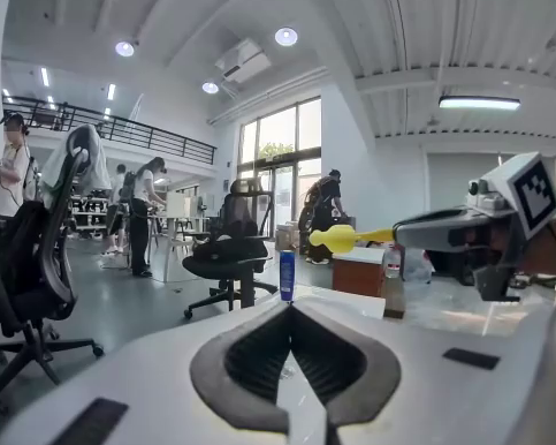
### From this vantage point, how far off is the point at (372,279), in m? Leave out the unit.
1.262

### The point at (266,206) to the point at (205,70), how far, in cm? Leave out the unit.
618.4

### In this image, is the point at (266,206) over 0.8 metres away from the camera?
yes

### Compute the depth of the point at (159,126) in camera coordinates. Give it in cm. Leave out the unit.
472.0

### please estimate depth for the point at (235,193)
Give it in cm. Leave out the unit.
158.2

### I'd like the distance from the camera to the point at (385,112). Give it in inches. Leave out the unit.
91.4

